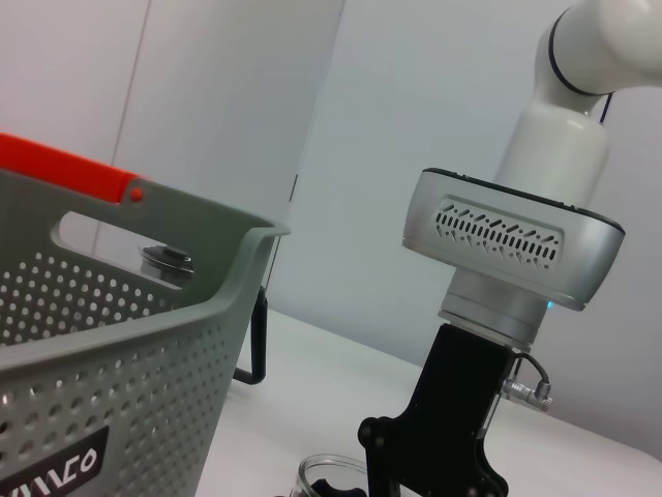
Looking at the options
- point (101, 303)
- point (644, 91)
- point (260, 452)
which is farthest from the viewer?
point (644, 91)

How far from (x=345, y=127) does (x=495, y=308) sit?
1.955 feet

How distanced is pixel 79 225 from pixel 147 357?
1.223ft

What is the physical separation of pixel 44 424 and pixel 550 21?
2.749 feet

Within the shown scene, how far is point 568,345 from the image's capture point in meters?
0.862

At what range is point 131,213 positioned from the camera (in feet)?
1.381

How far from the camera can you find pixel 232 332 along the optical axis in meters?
0.337

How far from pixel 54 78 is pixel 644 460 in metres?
0.749

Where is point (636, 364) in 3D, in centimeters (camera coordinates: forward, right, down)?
(83.9, 41.2, 14.8)

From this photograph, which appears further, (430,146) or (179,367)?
(430,146)

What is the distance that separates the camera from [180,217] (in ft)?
1.340

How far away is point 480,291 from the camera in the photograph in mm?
386

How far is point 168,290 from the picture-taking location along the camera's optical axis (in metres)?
0.411

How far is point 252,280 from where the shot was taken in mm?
329

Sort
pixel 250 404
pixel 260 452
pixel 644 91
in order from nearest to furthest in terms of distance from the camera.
pixel 260 452
pixel 250 404
pixel 644 91

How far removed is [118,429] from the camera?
25.2 centimetres

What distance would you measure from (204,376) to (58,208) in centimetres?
19.3

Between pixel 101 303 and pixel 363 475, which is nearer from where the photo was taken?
pixel 101 303

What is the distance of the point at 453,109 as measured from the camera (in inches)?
34.99

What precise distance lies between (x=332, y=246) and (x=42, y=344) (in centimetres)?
75.9

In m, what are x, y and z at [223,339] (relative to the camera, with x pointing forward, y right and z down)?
(0.328, -0.052, 0.045)

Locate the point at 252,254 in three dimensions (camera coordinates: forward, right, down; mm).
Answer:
(308, -35, 1)
